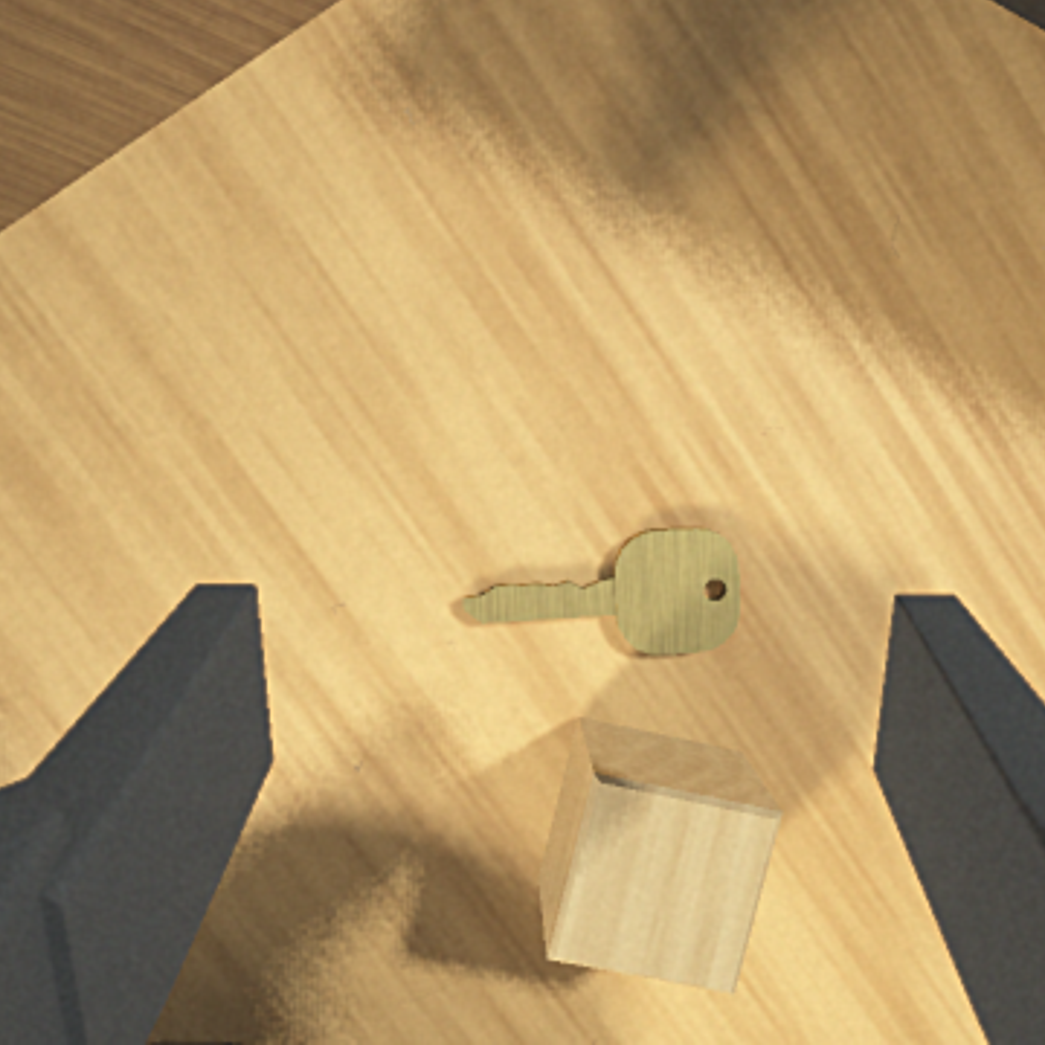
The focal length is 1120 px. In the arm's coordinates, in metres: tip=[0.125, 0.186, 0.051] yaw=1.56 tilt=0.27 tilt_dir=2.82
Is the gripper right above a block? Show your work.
Block: pixel (657, 857)
Where the gripper would land: (545, 581)
Error right in the image ≈ 0.015 m
Error up in the image ≈ -0.037 m
Image right, in the arm's axes = (cos(yaw), sin(yaw)) = (cos(1.56), sin(1.56)) = (0.011, 1.000)
Image up, in the arm's axes = (-sin(yaw), cos(yaw)) = (-1.000, 0.011)
Move = error right × image right + error up × image up = 0.015 × (0.011, 1.000) + (-0.037) × (-1.000, 0.011) = (0.037, 0.015) m
Target = tip + move = (0.125, 0.186) + (0.037, 0.015) = (0.162, 0.201) m
Distance to move = √(0.037² + 0.015²) = 0.040 m
Lined up (within 0.02 m)? 0.040 ≥ 0.02, so no
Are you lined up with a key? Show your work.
Key: pixel (640, 593)
Where the gripper would land: (545, 581)
Error right in the image ≈ 0.016 m
Error up in the image ≈ -0.002 m
Image right, in the arm's axes = (cos(yaw), sin(yaw)) = (cos(1.56), sin(1.56)) = (0.011, 1.000)
Image up, in the arm's axes = (-sin(yaw), cos(yaw)) = (-1.000, 0.011)
Move = error right × image right + error up × image up = 0.016 × (0.011, 1.000) + (-0.002) × (-1.000, 0.011) = (0.002, 0.016) m
Target = tip + move = (0.125, 0.186) + (0.002, 0.016) = (0.127, 0.202) m
Distance to move = √(0.002² + 0.016²) = 0.016 m
Lined up (within 0.02 m)? 0.016 < 0.02, so yes
